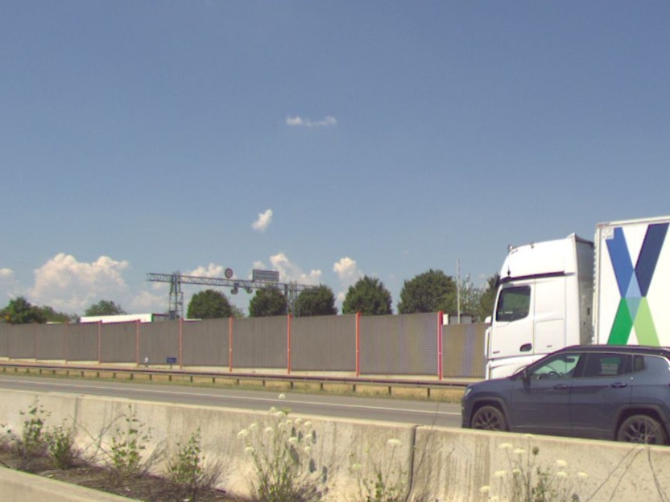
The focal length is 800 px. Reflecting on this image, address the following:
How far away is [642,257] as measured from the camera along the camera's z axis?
566 inches

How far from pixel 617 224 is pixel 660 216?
820 mm

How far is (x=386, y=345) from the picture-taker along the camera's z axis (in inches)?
1644

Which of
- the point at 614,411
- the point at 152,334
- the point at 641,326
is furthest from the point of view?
the point at 152,334

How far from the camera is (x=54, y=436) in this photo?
431 inches

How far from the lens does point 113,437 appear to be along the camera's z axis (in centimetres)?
982

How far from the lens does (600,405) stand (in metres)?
10.7

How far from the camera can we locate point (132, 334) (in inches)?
2442

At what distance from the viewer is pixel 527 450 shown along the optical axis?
11.5 m

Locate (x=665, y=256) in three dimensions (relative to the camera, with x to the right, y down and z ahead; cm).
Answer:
(601, 7, 1403)

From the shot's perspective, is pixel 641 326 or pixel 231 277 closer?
pixel 641 326

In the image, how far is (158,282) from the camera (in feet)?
196

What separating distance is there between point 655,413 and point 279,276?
56391 millimetres

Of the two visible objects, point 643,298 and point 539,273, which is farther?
point 539,273

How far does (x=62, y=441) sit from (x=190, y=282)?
172 ft

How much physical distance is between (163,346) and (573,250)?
4648 cm

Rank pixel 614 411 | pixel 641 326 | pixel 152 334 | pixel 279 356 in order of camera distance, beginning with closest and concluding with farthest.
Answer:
pixel 614 411 < pixel 641 326 < pixel 279 356 < pixel 152 334

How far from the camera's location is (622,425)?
10.4 metres

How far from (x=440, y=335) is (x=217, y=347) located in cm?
1928

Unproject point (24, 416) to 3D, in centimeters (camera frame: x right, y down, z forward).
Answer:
(-431, 229, 1182)

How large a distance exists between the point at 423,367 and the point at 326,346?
7461 millimetres

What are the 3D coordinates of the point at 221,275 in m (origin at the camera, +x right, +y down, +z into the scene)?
(-8.35, 1.91, 62.51)
